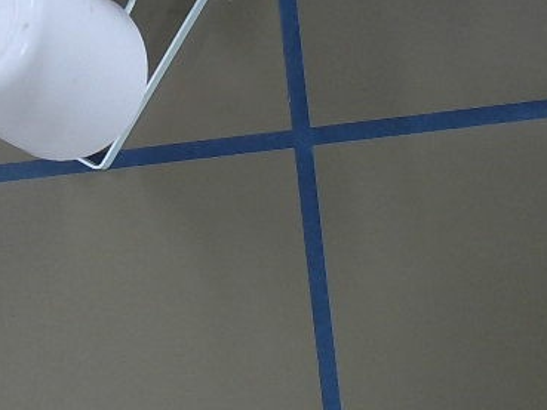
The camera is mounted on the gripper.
the point at 83,373 distance from lens (centimeters): 39
the point at 239,342 distance from lens (centimeters): 39
the point at 375,31 distance from lens (centimeters): 38
the point at 236,58 distance from lens (centimeters): 38
